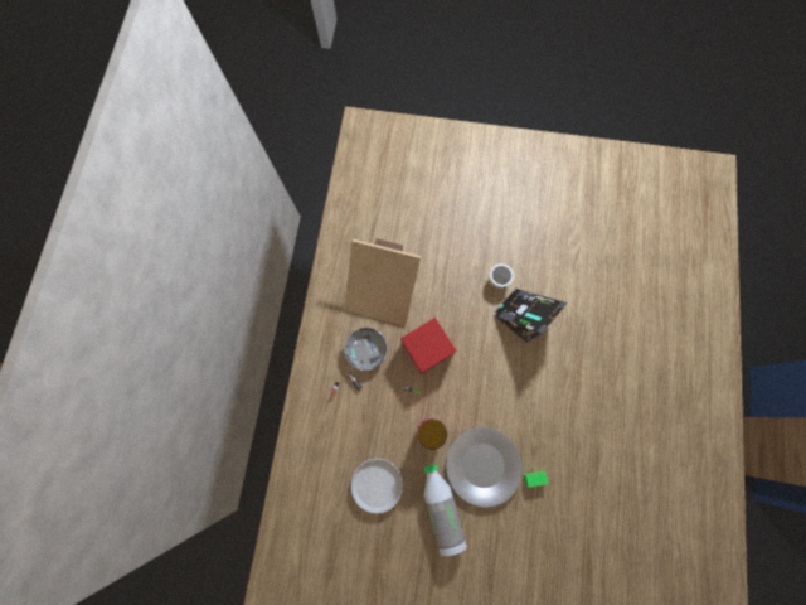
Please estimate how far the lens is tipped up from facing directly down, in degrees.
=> 14
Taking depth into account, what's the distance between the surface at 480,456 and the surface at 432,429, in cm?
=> 18.2
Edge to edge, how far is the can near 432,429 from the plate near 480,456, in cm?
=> 2.7
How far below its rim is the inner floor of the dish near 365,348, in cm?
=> 3.0
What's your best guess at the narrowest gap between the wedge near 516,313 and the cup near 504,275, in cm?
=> 2.4
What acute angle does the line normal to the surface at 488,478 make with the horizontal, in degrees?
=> 90
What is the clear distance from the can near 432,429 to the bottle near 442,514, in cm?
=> 4.0
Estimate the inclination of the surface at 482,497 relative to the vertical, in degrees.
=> 67
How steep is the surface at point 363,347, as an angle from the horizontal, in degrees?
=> 0
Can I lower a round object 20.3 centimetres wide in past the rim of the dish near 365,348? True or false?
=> false
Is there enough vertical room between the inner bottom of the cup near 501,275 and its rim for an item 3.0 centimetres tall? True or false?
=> true
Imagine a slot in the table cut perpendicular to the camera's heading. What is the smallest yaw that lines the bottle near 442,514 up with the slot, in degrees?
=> 74
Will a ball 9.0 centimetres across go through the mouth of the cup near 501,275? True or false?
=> false
